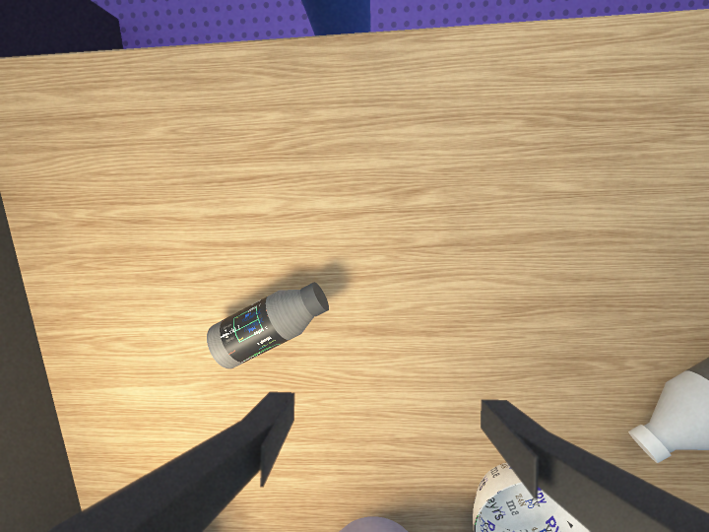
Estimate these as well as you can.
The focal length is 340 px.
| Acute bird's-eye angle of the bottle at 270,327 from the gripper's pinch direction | 30° |
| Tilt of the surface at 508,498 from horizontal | 0° |
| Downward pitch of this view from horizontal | 77° |
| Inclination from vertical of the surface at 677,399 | 3° |
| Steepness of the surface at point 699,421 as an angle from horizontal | 49° |
